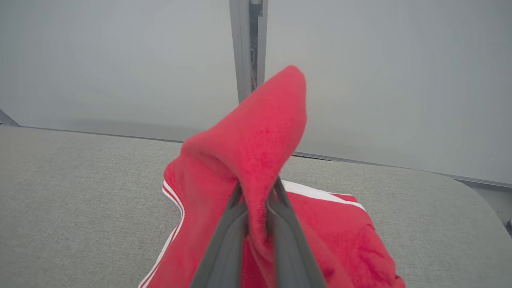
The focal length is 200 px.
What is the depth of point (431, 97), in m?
0.45
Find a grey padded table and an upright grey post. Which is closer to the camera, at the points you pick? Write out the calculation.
Grey padded table: pixel (80, 200), depth ~ 25.7 cm
Upright grey post: pixel (245, 39), depth ~ 42.0 cm
Compare the depths: 25.7 < 42.0
Closer to the camera: grey padded table
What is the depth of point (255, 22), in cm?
39.0
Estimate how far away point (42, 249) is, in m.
0.21
